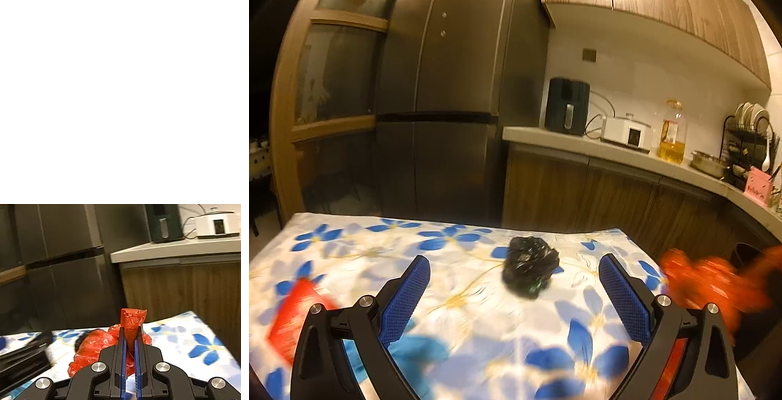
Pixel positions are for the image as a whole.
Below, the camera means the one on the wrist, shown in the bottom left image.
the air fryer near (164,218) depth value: 0.956 metres
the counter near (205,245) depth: 0.646 metres
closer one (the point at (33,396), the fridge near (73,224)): the point at (33,396)
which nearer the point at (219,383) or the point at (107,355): the point at (219,383)
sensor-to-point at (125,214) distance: 1.006 metres
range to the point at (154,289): 0.864 metres
